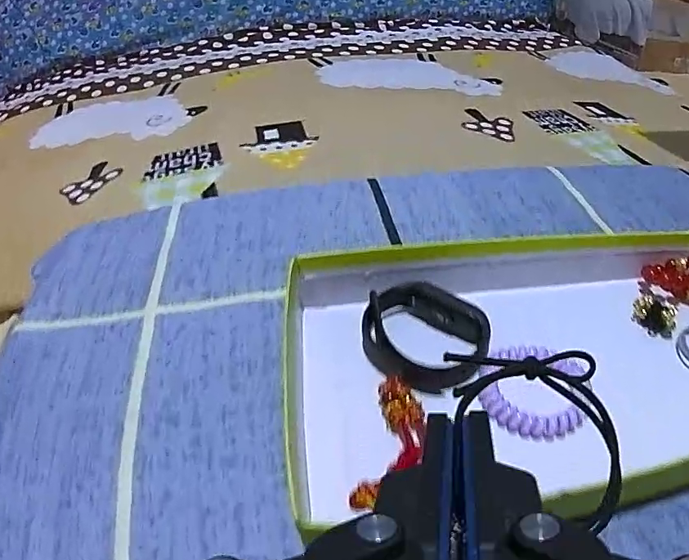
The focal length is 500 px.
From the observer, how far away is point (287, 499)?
0.19 m

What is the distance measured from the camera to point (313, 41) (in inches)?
44.97

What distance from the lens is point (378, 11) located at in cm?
124.2

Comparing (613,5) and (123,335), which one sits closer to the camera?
(123,335)

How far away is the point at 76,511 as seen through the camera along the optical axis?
0.18 metres

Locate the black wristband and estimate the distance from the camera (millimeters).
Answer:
(425,337), 255 millimeters

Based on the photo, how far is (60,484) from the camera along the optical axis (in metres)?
0.19

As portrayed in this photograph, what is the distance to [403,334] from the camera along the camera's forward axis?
0.26 meters

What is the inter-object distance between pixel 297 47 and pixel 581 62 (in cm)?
68.9

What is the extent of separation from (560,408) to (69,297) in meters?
0.30

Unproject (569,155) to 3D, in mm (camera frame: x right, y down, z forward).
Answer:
(286, -166, 593)

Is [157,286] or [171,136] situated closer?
[157,286]

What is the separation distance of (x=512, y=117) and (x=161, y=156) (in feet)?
1.70

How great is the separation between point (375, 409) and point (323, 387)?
0.03 metres

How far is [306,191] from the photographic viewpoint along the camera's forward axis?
0.39 m

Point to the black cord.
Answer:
(613, 431)

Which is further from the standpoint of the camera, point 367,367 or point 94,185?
point 94,185

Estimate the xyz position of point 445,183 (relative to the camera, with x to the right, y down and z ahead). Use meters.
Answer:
(0.077, -0.076, 0.386)

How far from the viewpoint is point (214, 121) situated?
0.73 meters
